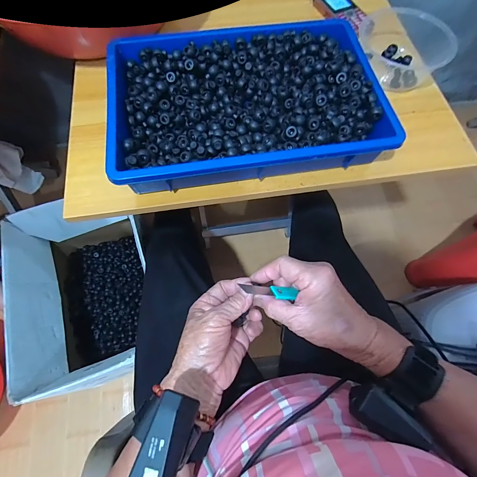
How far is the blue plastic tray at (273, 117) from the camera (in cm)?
39.7
